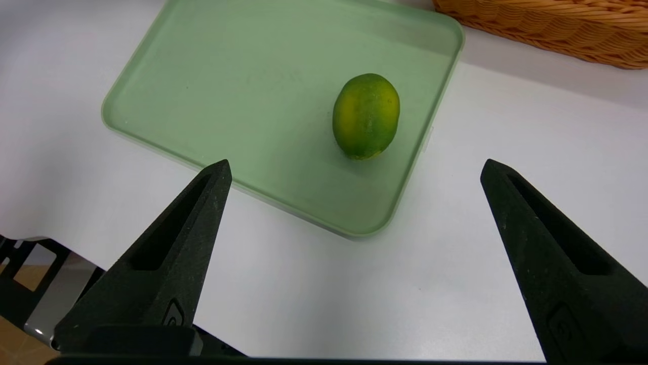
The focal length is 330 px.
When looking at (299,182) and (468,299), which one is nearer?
(468,299)

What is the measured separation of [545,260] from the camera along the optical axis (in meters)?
0.08

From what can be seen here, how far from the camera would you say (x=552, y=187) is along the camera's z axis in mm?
311

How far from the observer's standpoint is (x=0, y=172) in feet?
1.37

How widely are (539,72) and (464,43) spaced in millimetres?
84

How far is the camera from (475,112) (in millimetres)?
343

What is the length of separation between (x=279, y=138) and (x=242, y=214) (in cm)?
9.3

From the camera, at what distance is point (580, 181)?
30.9 centimetres

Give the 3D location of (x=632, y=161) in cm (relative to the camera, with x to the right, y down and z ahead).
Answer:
(28.8, -2.2, 30.7)

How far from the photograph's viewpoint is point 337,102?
12.27 inches

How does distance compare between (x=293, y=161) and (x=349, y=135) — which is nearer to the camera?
(x=349, y=135)

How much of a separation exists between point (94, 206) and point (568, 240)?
0.45m

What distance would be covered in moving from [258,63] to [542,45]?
0.32m

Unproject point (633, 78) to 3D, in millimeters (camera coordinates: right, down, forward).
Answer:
(309, -106, 328)

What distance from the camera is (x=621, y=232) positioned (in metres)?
0.29

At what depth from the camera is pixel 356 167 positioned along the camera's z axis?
0.34 metres

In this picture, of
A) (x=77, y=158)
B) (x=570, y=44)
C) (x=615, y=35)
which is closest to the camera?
(x=615, y=35)

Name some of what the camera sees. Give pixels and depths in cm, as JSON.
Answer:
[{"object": "tray", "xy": [227, 102], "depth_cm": 39.2}, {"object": "lime", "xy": [366, 116], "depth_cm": 29.1}]
